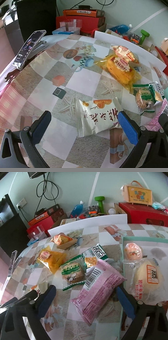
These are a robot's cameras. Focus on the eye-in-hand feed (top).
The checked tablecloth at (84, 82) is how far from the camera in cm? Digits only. 17.6
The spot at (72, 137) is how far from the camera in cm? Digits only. 11.2
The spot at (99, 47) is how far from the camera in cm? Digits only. 25.9
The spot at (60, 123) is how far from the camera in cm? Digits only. 12.5
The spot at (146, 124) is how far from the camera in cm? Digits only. 12.4
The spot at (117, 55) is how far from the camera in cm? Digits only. 16.6
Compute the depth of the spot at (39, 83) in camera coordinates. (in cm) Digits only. 16.3
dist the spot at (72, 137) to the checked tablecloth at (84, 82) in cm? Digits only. 11.5
